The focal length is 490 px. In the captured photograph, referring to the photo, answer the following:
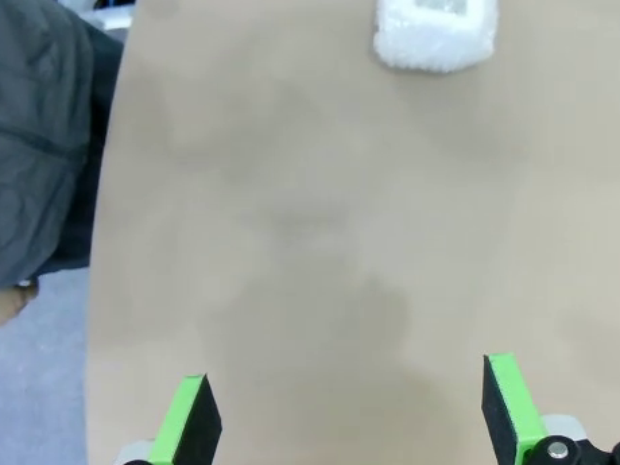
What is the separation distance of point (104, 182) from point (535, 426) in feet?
1.34

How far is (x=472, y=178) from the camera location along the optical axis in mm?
389

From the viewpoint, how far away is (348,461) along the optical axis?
1.265 ft

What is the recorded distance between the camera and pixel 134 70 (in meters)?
0.42

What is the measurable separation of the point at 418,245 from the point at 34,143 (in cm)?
39.1

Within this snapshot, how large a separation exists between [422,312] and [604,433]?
0.21 m

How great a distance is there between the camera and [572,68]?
38.4cm

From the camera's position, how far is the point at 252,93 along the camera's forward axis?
40.9 cm

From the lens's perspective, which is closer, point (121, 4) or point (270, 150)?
point (270, 150)

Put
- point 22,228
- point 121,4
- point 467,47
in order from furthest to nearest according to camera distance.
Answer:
point 121,4 → point 22,228 → point 467,47

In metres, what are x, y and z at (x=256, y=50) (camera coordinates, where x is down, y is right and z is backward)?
(-0.160, -0.048, -0.410)

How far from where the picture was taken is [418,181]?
39.2cm

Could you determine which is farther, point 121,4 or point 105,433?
point 121,4

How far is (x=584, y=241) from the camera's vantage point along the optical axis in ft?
1.24

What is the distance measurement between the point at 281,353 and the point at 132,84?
0.905 feet

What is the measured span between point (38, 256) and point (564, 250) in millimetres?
553

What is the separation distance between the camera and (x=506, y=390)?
0.366 feet

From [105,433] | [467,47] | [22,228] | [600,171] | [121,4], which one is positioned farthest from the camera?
[121,4]

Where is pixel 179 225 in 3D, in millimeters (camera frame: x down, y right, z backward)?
(-6, -111, -408)

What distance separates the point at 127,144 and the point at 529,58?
368mm

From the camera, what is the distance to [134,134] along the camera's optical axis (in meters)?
0.42

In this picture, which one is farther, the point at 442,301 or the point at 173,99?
the point at 173,99

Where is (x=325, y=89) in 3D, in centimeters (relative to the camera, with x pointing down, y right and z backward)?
(-12.1, 1.2, -40.3)
